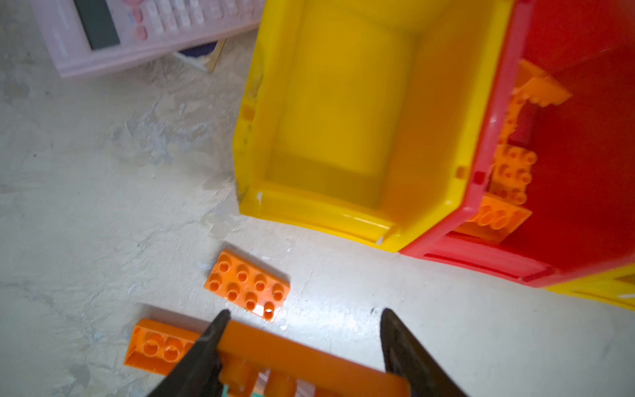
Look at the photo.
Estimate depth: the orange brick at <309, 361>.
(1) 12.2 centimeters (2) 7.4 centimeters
(2)
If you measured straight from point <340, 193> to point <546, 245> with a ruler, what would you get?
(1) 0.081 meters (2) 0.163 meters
(2)
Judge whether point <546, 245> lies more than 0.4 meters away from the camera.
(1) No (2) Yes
(1)
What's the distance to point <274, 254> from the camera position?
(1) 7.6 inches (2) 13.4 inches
(1)
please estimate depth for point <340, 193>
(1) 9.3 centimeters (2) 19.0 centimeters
(2)
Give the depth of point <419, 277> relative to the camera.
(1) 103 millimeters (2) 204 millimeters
(2)
